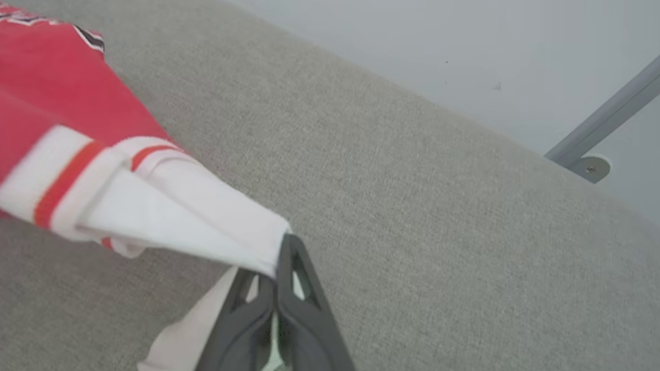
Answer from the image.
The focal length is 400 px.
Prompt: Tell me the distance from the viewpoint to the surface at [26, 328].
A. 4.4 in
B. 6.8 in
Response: B. 6.8 in

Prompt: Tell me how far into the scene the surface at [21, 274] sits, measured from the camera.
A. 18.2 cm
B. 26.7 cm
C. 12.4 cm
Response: A. 18.2 cm

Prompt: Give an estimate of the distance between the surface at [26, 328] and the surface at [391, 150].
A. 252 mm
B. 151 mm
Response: A. 252 mm

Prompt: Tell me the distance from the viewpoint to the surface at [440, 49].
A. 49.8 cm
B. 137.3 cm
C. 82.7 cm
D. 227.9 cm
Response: A. 49.8 cm

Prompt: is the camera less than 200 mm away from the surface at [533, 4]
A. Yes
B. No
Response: B. No

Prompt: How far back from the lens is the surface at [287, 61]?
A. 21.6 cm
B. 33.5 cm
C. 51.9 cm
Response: B. 33.5 cm

